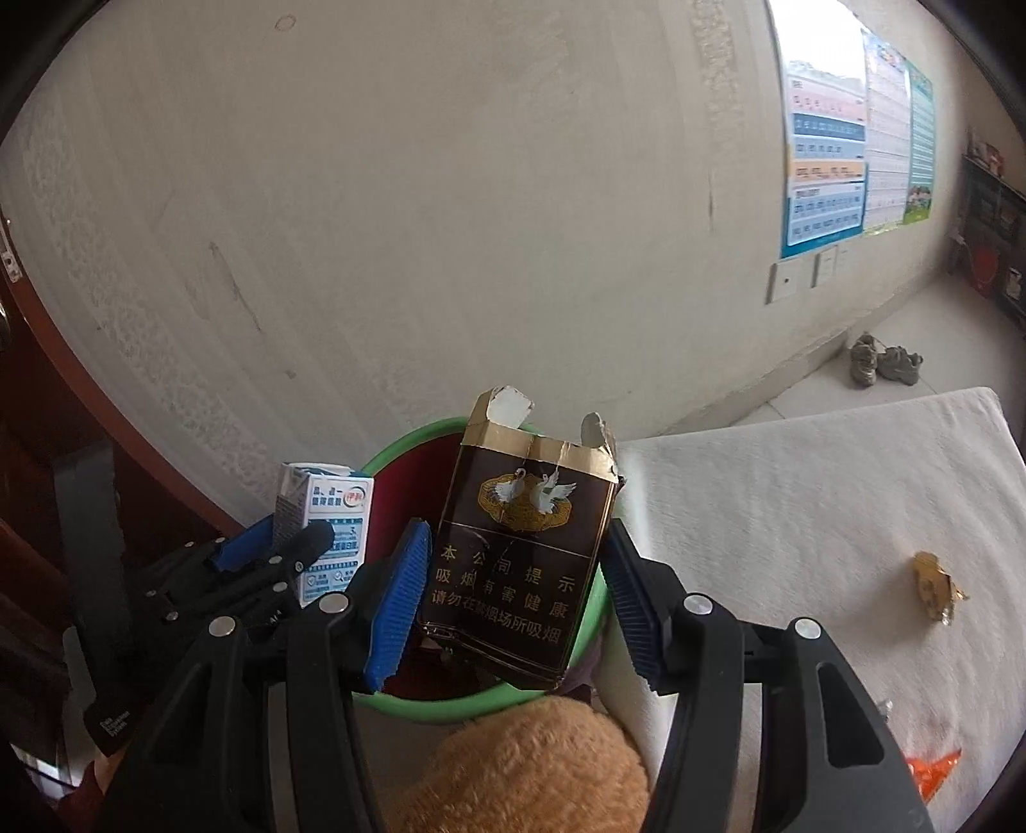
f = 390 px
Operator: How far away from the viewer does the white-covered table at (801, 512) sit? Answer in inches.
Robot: 9.2 inches
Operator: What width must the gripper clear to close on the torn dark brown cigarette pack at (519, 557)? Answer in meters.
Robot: 0.046 meters
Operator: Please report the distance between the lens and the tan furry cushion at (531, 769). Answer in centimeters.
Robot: 12.6 centimeters
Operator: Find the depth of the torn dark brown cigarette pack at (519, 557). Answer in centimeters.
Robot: 10.2 centimeters
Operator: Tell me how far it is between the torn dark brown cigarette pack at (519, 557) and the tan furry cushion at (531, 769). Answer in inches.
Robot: 4.6 inches
